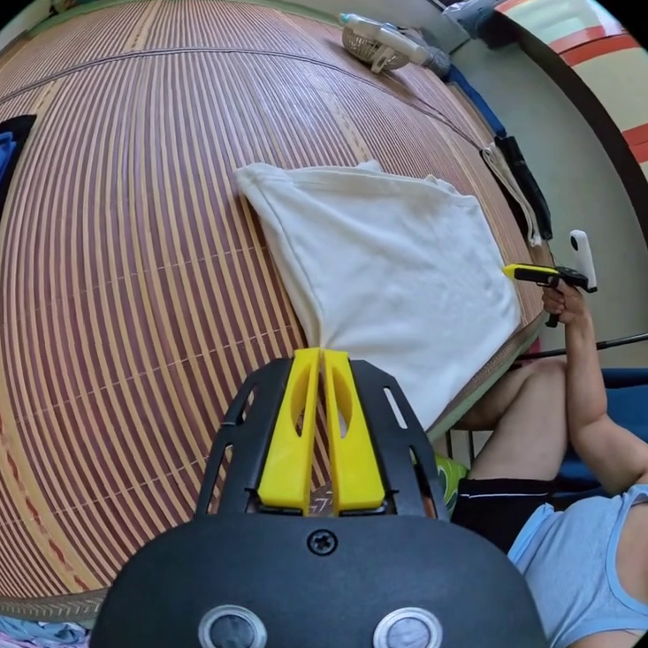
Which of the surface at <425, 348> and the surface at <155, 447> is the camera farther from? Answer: surface at <425, 348>
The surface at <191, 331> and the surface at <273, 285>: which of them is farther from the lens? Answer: surface at <273, 285>
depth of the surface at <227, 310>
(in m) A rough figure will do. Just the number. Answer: 0.22
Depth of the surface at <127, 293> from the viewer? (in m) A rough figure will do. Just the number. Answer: 0.17
